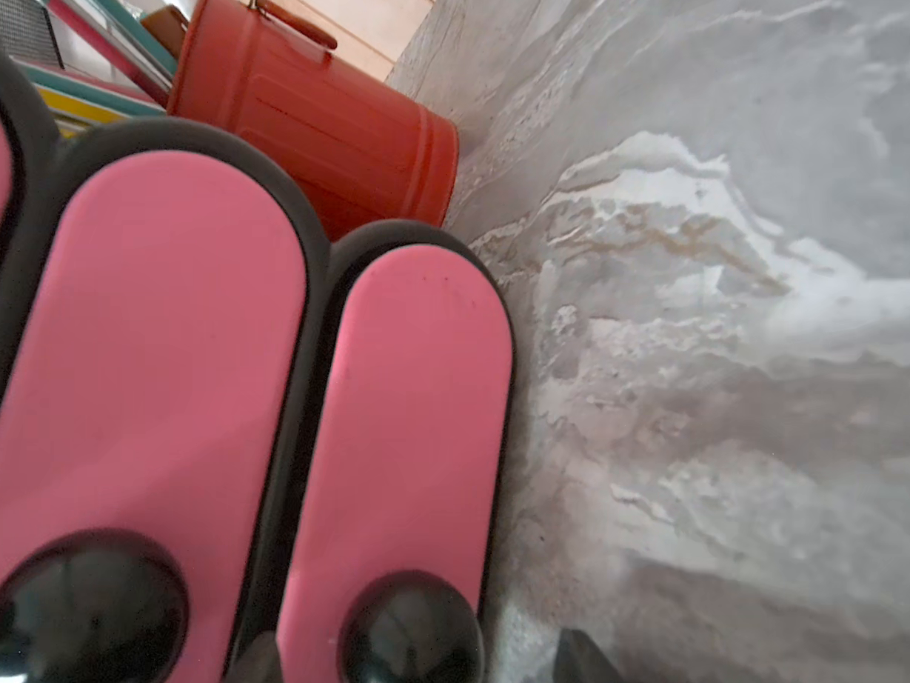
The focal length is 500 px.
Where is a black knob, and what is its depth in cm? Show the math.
Pixel: (411, 636)
Edges: (338, 658), (483, 658)
Size in the image = 483 - 338 = 145 px
True size ≈ 3.1 cm
Depth = focal length * true size / size in the image = 500 * 3.1 / 145 = 10.7 cm
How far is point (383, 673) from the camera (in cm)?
10.1
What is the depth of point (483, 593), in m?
0.142
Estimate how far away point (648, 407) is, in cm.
10.8
